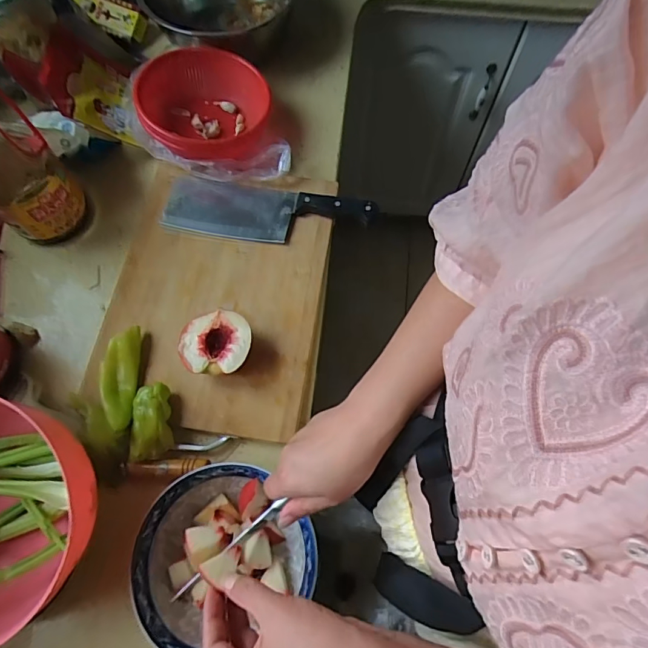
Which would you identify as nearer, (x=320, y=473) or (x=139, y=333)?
(x=320, y=473)

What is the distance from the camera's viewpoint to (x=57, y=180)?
52.0cm

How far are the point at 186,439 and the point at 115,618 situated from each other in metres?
0.179

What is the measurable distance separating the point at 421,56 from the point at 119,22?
0.510m

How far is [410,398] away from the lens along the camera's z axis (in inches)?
13.86

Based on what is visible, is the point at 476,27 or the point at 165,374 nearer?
the point at 165,374

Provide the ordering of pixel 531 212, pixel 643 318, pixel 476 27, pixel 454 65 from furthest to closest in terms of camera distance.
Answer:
pixel 454 65, pixel 476 27, pixel 531 212, pixel 643 318

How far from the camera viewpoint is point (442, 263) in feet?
1.151

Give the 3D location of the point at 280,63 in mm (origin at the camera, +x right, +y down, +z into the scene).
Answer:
(-72, -428, 746)

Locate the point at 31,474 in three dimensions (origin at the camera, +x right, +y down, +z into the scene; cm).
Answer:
(-27.7, 14.2, 42.9)

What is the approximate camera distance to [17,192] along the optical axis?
0.496 m

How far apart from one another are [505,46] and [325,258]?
0.609m

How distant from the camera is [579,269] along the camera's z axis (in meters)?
0.169

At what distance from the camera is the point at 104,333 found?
539 millimetres

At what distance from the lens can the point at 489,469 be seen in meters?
0.205

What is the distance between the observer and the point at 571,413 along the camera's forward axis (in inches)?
7.15

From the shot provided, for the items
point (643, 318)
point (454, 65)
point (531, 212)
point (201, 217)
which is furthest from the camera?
point (454, 65)

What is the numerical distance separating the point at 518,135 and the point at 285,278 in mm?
341

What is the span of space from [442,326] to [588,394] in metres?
0.170

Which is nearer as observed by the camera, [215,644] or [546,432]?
[546,432]

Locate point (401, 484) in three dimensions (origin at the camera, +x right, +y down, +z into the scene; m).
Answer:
(0.066, 0.136, 0.383)

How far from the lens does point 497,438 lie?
200 mm

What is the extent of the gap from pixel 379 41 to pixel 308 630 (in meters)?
0.839
